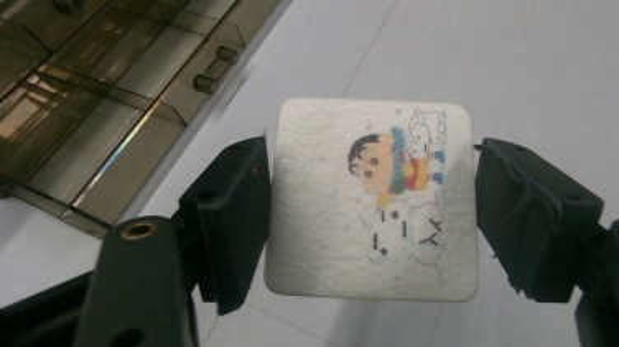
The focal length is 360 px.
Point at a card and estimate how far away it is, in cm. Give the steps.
Location: (374, 234)
Opposite edges: (272, 195), (475, 203)
Apparent span = √((475 - 272)² + (203 - 195)²) = 203 px
Real span ≈ 5.6 cm
Depth = focal length × real span / apparent span = 360 × 5.6 / 203 = 9.9 cm
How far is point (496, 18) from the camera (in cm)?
23.9
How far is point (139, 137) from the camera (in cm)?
18.8
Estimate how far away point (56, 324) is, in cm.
6.3
